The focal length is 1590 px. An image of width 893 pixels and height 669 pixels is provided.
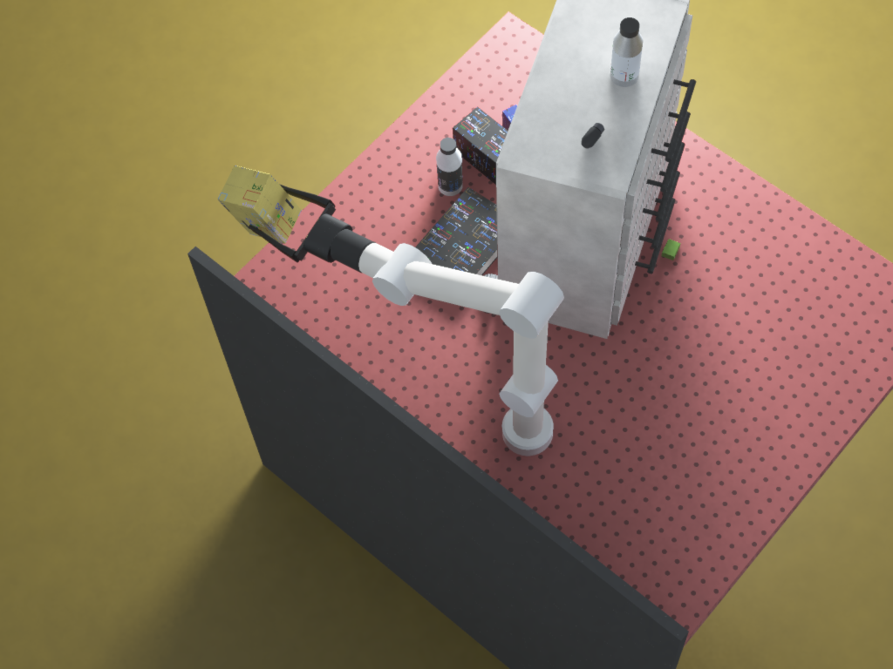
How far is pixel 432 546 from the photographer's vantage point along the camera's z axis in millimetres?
3090

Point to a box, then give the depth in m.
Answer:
[259,203], 2.606 m

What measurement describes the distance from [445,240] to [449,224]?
0.119 ft

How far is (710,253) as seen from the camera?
2.931 meters

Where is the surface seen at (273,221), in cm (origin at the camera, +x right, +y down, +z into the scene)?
(-28.9, -18.8, 265.6)

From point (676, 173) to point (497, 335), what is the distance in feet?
1.411

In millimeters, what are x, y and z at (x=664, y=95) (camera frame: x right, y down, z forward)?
(349, -383, 2547)

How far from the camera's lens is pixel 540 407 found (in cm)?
264.0

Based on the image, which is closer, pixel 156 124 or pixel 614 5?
pixel 614 5

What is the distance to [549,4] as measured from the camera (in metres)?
4.205

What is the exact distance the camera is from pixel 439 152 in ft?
9.555

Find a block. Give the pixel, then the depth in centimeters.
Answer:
(671, 249), 292.0 centimeters

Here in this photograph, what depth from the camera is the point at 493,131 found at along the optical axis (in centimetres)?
297.8

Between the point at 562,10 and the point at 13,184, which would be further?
the point at 13,184

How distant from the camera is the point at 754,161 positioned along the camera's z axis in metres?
3.959

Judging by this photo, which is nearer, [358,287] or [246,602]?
[358,287]

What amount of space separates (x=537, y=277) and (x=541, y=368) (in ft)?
0.706

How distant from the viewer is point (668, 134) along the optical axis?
2.804 meters

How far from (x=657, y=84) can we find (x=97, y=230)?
1.846 m
